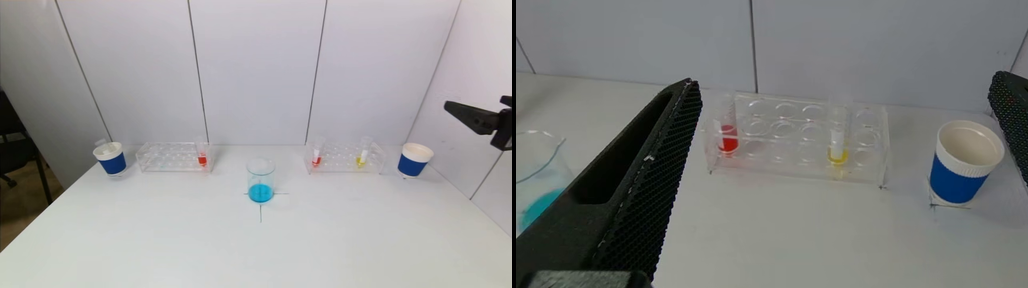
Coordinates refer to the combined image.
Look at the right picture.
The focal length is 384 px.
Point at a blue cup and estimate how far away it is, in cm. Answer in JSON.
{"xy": [964, 162], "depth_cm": 42.8}
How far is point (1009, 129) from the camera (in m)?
0.11
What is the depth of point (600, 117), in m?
0.59
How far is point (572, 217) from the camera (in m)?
0.07
